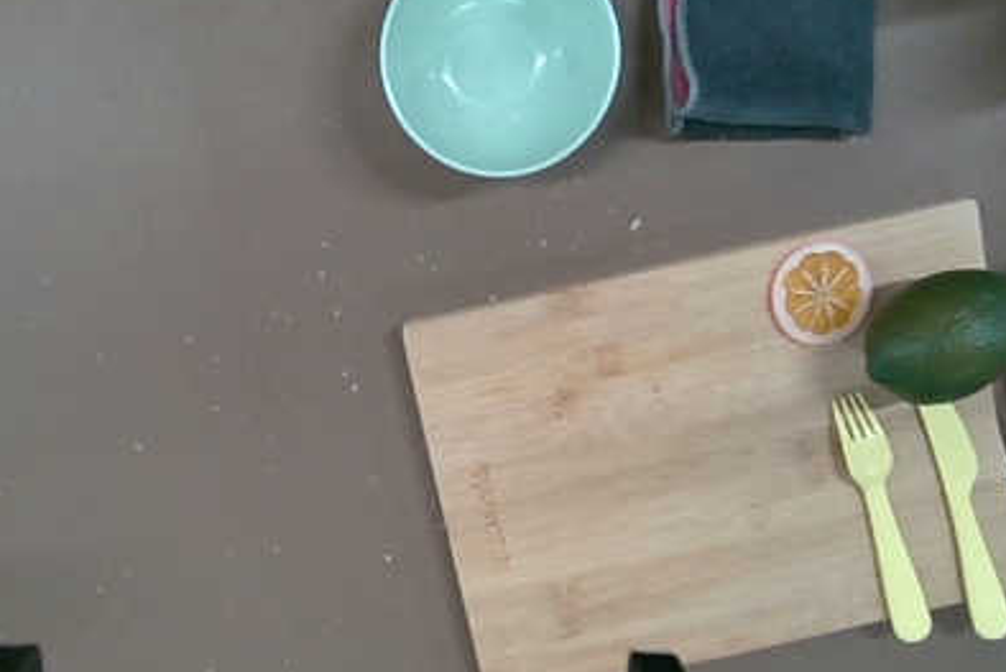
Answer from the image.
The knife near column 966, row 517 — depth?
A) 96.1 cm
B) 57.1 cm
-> B)
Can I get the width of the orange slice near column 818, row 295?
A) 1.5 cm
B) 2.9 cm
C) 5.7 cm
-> C)
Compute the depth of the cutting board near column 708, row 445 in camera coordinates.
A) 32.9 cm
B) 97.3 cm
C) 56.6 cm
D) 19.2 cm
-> C)
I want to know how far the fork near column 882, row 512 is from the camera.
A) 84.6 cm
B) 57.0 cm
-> B)
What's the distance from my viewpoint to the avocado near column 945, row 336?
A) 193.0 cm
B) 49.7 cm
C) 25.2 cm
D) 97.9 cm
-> B)
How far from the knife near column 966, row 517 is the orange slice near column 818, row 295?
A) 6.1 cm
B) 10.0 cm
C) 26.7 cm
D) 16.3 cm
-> D)
